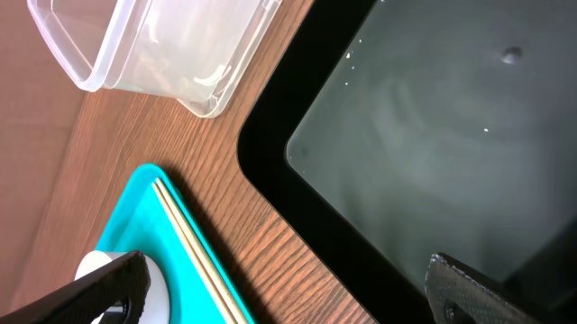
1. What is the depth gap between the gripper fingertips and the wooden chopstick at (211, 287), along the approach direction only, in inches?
~4.2 inches
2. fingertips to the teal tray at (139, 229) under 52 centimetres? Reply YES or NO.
YES
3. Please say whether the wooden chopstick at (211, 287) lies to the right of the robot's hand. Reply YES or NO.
NO
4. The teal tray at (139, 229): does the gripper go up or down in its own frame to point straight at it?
down
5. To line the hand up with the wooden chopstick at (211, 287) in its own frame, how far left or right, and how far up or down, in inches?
2.5 inches to the left / 5.0 inches down
